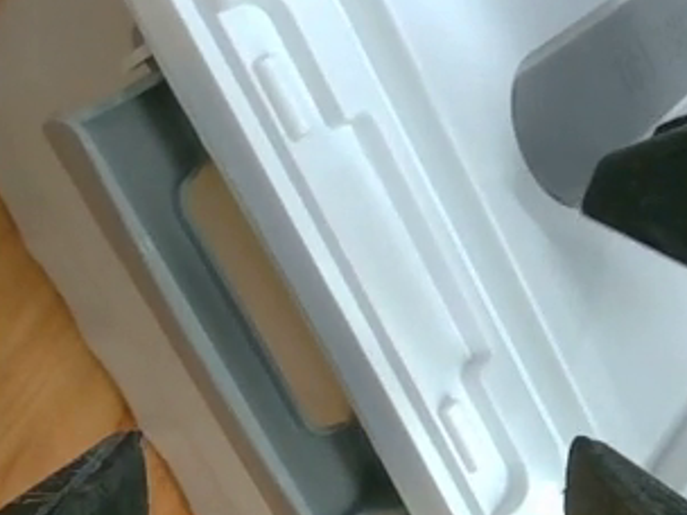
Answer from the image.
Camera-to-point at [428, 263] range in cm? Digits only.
19.0
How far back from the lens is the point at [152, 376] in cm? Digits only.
27.5
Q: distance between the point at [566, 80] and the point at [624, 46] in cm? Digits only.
3.2
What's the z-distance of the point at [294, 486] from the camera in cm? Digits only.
18.7
